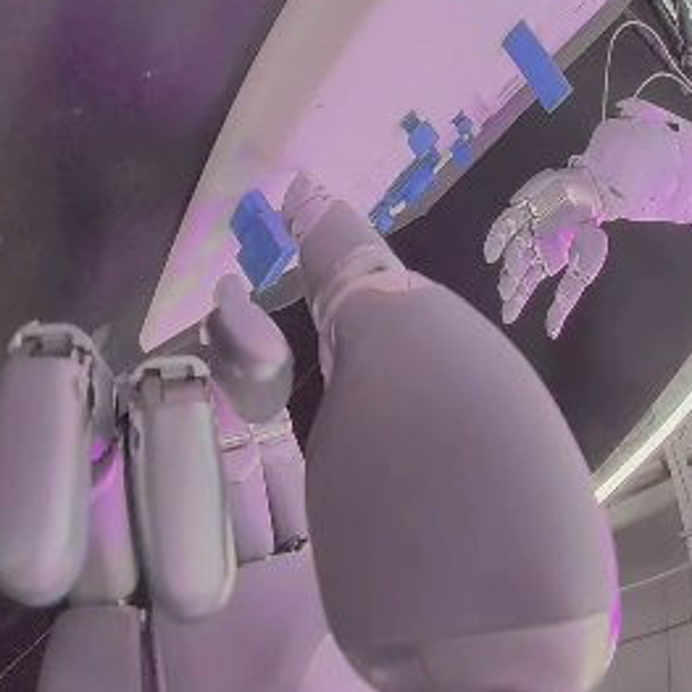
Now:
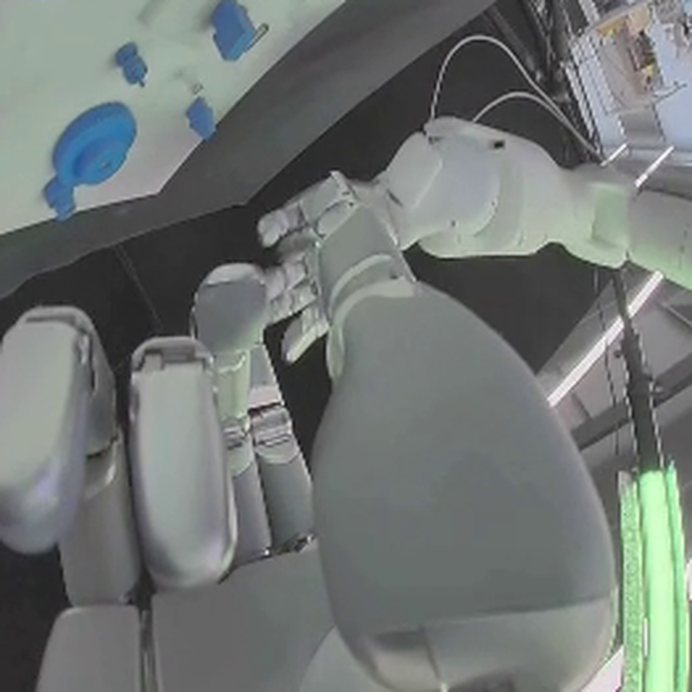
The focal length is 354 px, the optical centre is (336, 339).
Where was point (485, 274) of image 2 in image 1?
[637, 256]
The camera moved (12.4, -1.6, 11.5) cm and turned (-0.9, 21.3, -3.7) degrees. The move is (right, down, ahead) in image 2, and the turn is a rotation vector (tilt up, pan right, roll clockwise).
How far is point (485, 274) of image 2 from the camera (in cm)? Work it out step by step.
Same point in image 1: (637, 256)
Lens distortion: too large to triangulate
Estimated depth ≈ 110.8 cm
